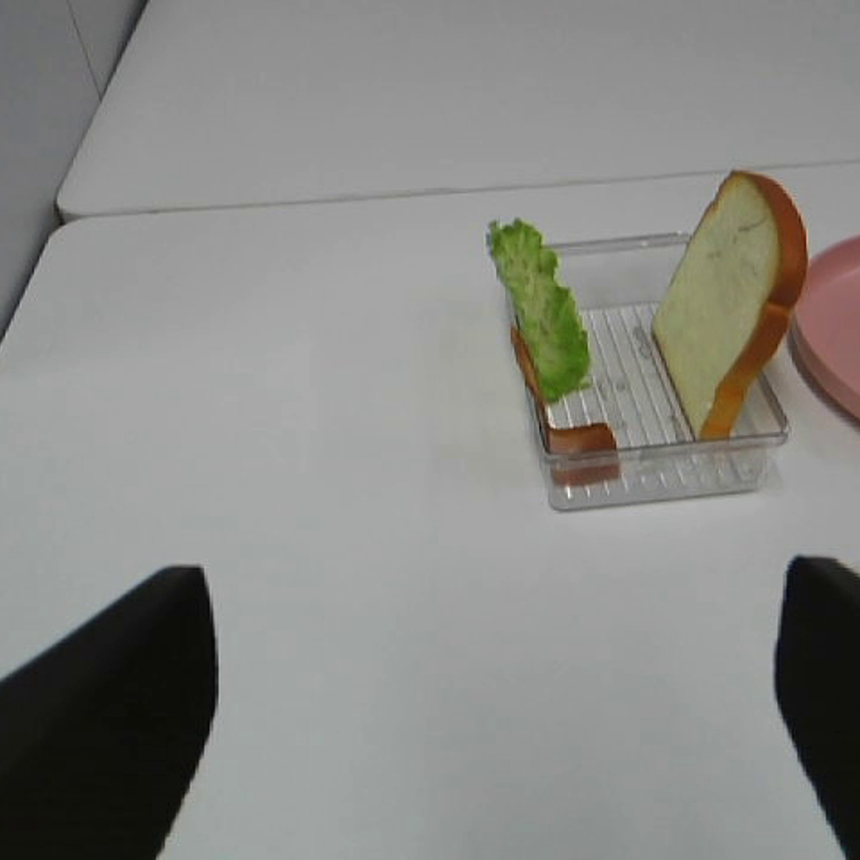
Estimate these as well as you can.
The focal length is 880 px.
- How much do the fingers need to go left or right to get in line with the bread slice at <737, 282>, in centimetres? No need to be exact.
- My estimate is 14 cm right.
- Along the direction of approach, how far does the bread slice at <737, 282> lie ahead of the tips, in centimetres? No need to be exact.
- 38 cm forward.
